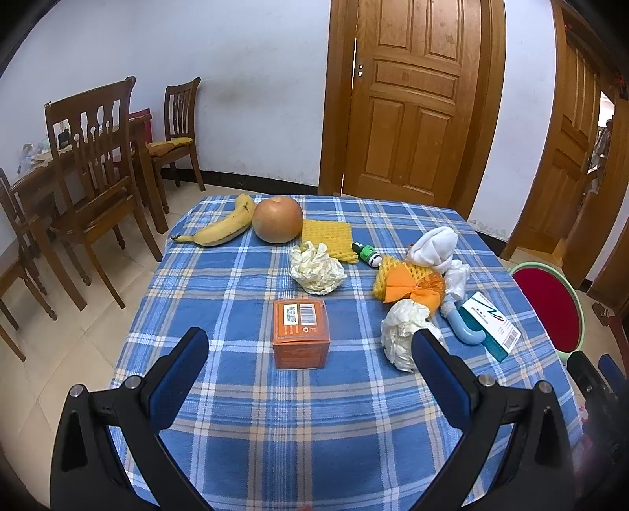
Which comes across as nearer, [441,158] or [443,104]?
[443,104]

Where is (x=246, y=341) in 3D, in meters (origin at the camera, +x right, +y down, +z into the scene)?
(-0.064, 0.080, 0.222)

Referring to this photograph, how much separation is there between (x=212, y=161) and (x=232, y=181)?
25.2 centimetres

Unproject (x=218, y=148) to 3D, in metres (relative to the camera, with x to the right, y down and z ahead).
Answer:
(-0.710, -0.853, 1.607)

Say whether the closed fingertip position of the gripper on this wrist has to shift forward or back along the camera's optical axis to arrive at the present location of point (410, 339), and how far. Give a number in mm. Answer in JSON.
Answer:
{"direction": "forward", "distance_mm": 50}

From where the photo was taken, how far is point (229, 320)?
239 millimetres

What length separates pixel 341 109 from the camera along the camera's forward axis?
1.230 m

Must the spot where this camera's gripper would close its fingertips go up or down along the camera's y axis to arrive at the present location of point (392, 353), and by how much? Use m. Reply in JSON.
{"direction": "down", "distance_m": 0.047}

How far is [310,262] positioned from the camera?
0.869 feet

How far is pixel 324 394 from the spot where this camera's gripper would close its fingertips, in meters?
0.100

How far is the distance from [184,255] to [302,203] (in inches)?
9.13

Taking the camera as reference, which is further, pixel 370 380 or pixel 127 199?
pixel 127 199

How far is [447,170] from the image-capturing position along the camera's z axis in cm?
132.2

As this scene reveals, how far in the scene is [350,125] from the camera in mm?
1429

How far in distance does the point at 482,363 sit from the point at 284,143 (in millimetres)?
1557

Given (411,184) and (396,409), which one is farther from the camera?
(411,184)

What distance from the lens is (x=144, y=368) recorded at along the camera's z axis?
0.180 metres

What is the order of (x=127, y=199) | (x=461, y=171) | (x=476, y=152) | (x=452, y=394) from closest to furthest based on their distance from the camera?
1. (x=452, y=394)
2. (x=127, y=199)
3. (x=476, y=152)
4. (x=461, y=171)

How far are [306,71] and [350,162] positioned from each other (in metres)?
0.715

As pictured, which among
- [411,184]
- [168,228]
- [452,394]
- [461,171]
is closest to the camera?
[452,394]

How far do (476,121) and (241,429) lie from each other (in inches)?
63.47

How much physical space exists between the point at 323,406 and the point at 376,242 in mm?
256

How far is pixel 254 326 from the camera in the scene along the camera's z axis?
0.237m

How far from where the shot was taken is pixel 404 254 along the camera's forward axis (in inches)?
13.60

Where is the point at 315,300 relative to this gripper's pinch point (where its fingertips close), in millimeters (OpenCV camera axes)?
(4, 0, 77)

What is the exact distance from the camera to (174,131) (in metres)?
1.464

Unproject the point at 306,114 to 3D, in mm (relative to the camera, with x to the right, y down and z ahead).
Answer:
(-33, -878, 1265)
